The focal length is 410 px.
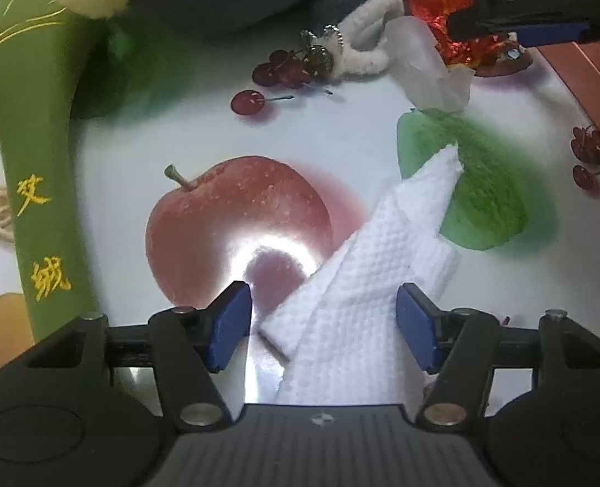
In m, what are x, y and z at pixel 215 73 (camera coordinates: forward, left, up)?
(0.222, 0.050, 0.097)

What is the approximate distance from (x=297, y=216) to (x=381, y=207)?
0.039 metres

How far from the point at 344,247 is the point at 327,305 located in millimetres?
32

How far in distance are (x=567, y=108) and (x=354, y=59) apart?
0.165m

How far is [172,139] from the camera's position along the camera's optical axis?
202mm

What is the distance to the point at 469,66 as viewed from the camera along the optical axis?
0.780 ft

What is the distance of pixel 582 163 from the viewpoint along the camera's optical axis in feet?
0.732

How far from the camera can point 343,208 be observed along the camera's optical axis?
0.195m

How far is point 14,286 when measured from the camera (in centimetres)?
16.0

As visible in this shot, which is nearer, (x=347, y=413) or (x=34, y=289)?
(x=347, y=413)

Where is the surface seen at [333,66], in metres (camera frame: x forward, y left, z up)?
(0.222, -0.019, 0.101)

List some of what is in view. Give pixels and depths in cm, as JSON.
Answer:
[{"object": "white napkin", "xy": [381, 258], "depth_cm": 16.4}, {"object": "fruit-print counter", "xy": [193, 125], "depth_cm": 20.6}]

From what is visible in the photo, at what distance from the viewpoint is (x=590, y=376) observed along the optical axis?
62 millimetres

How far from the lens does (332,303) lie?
155 mm

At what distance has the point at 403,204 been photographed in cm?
18.7

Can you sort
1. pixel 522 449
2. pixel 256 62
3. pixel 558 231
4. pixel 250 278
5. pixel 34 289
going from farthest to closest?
pixel 256 62, pixel 558 231, pixel 250 278, pixel 34 289, pixel 522 449

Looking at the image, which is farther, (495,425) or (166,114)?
(166,114)

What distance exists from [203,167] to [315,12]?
0.365 feet
